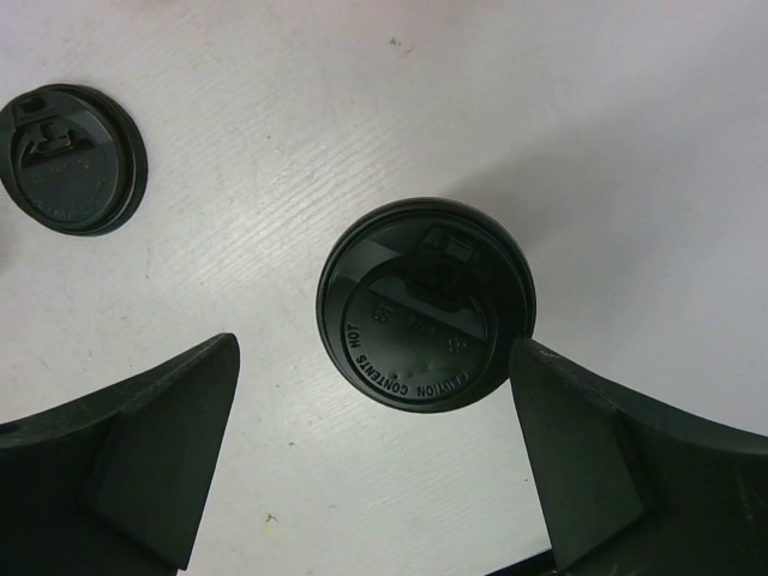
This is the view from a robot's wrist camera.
Input: The black lid located at (x=73, y=155) is on the left or the right of the end effector?
A) left
B) right
Output: A
Input: What is the forward (approach-axis) distance from the jaw tips to the black lid located at (x=73, y=155)?
A) 10.4 inches
B) 6.0 inches
Output: B
